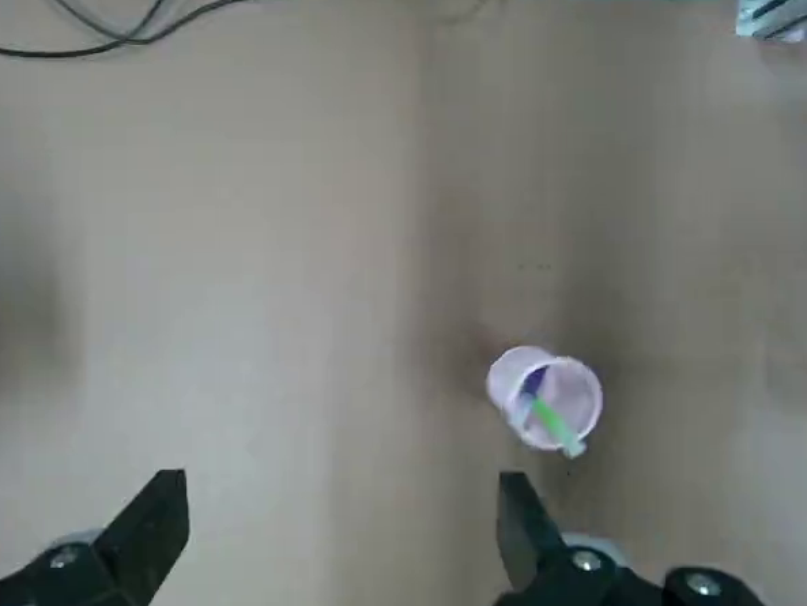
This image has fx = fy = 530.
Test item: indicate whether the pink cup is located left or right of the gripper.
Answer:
right
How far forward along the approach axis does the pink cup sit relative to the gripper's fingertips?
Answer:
around 37.3 cm
